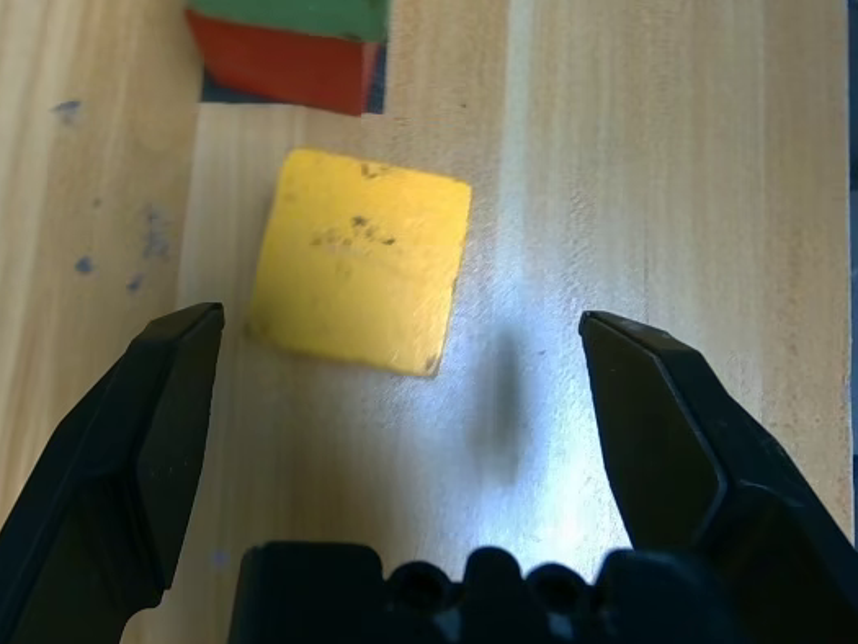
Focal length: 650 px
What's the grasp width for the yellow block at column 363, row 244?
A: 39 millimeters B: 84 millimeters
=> A
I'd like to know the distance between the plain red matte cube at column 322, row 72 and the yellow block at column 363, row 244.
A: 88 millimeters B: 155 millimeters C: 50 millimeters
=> C
